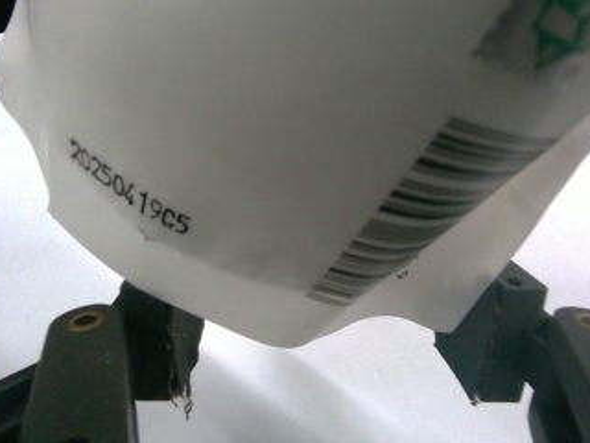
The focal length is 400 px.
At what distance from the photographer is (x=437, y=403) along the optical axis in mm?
136

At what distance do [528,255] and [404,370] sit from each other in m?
0.095

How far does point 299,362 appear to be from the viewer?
14.1cm

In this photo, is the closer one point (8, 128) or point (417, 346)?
point (417, 346)

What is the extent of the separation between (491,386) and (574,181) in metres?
0.220

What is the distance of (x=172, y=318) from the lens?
70 millimetres

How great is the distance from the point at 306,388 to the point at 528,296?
8.3cm

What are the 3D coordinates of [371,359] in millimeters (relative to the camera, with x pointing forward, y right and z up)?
(145, 27, -50)

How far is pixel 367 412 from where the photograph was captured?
0.131 meters

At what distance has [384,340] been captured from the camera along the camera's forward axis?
0.152 m

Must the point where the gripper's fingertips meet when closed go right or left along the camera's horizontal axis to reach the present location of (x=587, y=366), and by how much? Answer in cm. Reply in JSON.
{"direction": "right", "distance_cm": 3.8}

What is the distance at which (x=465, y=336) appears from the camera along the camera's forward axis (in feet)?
0.274

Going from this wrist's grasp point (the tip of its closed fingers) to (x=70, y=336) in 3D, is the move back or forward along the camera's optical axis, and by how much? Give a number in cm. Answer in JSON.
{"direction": "back", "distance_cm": 5.1}

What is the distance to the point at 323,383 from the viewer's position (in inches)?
5.39

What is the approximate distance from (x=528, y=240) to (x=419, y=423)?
4.62 inches

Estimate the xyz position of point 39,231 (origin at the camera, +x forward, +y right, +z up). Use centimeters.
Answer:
(17.1, -11.3, -0.4)

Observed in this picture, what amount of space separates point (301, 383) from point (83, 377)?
0.307 ft

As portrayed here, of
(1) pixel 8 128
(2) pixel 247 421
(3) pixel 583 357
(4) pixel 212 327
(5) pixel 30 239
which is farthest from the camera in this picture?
(1) pixel 8 128

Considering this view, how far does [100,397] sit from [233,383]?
0.287 ft

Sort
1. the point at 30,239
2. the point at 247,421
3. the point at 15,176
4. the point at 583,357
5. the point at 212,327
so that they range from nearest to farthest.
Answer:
the point at 583,357
the point at 247,421
the point at 212,327
the point at 30,239
the point at 15,176

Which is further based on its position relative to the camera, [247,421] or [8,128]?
[8,128]

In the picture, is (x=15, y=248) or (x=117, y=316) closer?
(x=117, y=316)

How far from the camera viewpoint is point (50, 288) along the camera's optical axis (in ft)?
0.494

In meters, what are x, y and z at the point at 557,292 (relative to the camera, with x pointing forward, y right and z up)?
(0.179, 0.114, -0.031)

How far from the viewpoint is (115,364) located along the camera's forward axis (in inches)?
2.24

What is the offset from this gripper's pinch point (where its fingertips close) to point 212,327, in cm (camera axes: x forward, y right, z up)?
(3.4, -3.4, -3.3)

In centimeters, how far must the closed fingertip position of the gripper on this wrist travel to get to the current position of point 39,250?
12.3
